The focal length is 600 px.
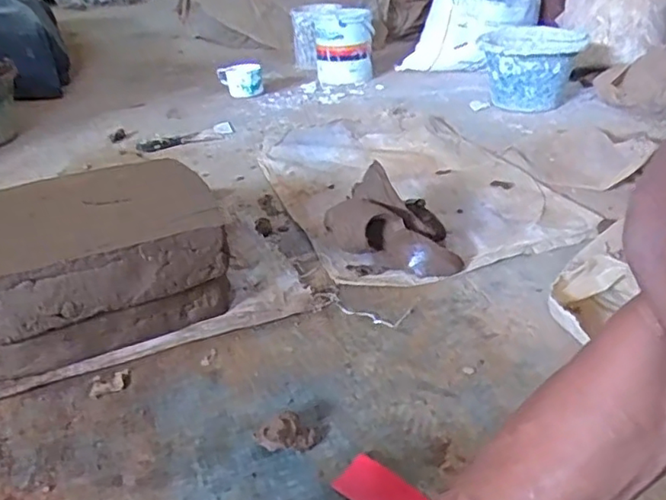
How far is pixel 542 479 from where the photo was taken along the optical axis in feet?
1.103

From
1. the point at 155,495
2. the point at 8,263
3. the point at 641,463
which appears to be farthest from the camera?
the point at 8,263

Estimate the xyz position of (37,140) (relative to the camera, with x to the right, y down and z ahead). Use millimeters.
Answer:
(-666, -247, 1348)

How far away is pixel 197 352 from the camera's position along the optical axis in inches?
28.25

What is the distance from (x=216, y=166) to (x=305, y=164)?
0.183m

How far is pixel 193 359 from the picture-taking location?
2.321ft

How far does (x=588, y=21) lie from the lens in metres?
1.528

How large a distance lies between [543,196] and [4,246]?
810 millimetres

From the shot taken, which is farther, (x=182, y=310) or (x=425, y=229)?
(x=425, y=229)

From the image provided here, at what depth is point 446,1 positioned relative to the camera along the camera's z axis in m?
1.649

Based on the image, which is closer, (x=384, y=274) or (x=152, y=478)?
(x=152, y=478)

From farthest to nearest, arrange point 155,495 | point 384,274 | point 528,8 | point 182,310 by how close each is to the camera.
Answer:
point 528,8
point 384,274
point 182,310
point 155,495

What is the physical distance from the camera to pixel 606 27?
4.969 ft

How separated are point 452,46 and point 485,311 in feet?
3.818

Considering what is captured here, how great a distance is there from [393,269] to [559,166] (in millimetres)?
444

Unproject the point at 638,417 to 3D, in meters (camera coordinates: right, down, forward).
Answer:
(0.172, 0.094, 0.337)

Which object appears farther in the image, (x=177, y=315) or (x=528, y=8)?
(x=528, y=8)

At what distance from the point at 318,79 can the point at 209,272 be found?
1128 millimetres

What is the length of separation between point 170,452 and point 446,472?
0.271 metres

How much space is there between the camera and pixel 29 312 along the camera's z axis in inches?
24.77

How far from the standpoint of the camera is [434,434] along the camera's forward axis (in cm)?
60.0

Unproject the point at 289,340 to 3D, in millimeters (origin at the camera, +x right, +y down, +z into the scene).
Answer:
(-53, 112, 738)

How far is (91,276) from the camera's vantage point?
63.9cm
